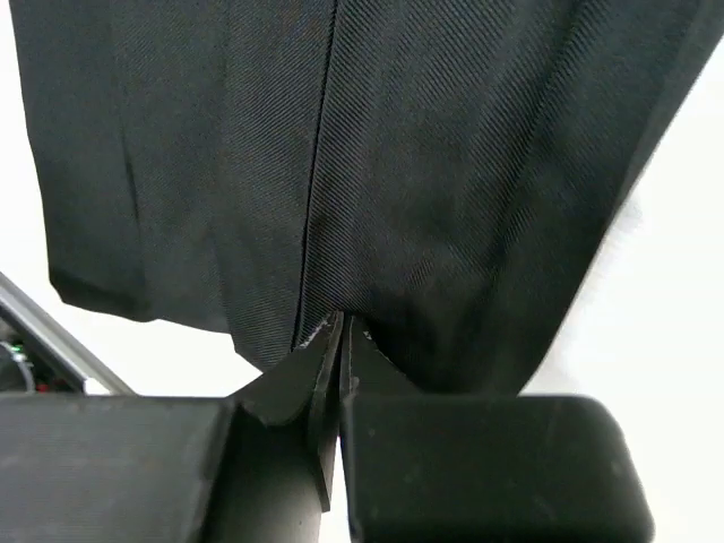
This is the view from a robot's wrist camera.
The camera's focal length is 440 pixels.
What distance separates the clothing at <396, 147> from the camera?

5.5 in.

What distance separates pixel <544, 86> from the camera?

4.6 in.

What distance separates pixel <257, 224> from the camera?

6.8 in.

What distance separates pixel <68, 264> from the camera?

9.8 in.

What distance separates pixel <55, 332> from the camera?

17.5 in.

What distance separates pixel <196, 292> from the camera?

8.6 in.

